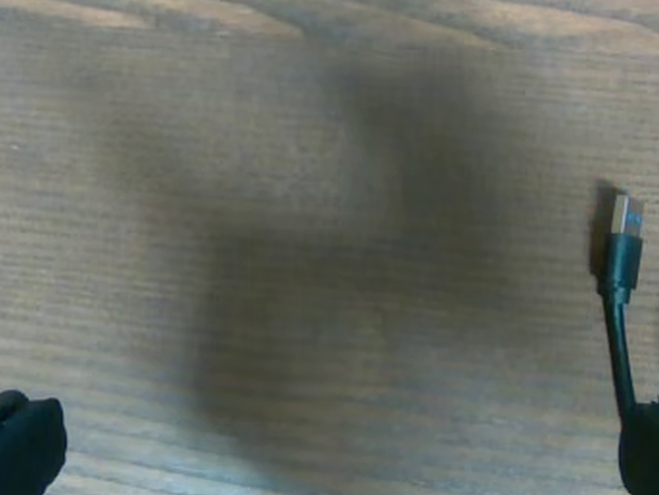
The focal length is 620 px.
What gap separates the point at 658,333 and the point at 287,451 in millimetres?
127

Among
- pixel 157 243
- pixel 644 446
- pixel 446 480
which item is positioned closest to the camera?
pixel 644 446

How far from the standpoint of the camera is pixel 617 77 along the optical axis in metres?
0.227

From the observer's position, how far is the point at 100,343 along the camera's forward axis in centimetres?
21.1

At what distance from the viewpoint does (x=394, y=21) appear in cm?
23.6

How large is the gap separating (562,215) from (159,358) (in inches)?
5.75

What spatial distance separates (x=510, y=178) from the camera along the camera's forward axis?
21.9 cm

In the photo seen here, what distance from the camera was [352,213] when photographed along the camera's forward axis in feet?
0.716

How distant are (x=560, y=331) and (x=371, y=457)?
7.4 cm

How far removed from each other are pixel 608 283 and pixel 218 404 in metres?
0.133

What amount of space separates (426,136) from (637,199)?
7.7 cm

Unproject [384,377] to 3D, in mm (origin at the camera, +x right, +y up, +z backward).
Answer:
(18, -42, -205)

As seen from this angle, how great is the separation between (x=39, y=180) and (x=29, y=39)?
0.060 meters

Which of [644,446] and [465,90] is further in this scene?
[465,90]

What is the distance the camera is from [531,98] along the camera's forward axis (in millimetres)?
226

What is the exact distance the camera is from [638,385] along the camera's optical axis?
200 mm

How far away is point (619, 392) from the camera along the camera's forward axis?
7.84 inches

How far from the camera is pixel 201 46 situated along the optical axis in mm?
237

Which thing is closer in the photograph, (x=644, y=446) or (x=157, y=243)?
(x=644, y=446)

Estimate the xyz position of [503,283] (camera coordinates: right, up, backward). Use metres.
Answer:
(0.059, -0.012, -0.210)

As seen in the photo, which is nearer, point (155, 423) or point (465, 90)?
point (155, 423)

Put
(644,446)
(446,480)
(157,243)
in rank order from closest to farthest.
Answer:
1. (644,446)
2. (446,480)
3. (157,243)

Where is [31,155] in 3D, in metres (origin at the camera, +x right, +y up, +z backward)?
(-0.109, 0.034, -0.229)
